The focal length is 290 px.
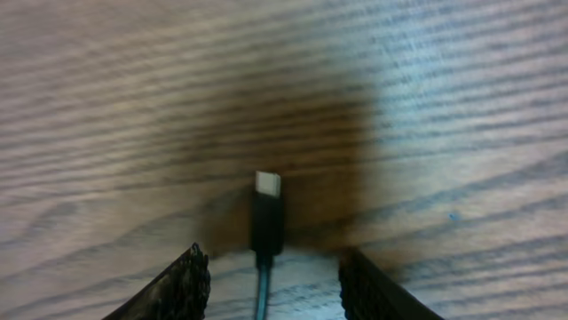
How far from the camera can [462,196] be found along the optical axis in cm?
9.1

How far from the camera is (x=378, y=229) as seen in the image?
96 millimetres

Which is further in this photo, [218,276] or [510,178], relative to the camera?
[218,276]

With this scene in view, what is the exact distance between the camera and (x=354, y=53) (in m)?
0.090

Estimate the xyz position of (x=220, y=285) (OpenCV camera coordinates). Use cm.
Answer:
(-2.3, 4.8, 10.9)

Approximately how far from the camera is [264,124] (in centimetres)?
9.8

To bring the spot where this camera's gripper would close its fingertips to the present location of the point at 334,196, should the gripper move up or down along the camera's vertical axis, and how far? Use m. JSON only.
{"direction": "up", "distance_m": 0.022}

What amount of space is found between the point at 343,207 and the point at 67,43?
11.7 cm

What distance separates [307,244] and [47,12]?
0.128 m

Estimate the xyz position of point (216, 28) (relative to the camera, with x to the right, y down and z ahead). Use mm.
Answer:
(-22, -43, 96)

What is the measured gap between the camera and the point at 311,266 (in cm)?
10.2

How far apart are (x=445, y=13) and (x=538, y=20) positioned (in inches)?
0.96

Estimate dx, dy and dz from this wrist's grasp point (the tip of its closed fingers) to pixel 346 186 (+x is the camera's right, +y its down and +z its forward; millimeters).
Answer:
(22, -26, 1)

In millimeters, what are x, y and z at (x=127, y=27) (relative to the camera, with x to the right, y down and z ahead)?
(-55, -47, 101)

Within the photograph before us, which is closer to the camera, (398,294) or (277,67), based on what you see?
(398,294)

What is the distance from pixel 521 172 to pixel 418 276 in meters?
0.046

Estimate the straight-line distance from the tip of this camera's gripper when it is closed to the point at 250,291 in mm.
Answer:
22

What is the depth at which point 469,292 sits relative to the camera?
0.094m

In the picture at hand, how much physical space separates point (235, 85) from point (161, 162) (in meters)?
0.040

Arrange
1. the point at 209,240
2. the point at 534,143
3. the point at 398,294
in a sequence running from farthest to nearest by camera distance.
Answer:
the point at 209,240 → the point at 534,143 → the point at 398,294

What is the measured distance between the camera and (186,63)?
100 millimetres

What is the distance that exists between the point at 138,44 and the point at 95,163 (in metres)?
0.048

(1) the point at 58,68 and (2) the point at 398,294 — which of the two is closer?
(2) the point at 398,294

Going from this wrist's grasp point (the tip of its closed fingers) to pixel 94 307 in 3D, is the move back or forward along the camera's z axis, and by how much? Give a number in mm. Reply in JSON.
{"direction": "forward", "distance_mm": 26}

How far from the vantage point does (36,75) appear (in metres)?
0.110

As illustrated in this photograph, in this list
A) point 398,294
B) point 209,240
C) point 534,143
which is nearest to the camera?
point 398,294

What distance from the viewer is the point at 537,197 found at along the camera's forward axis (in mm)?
87
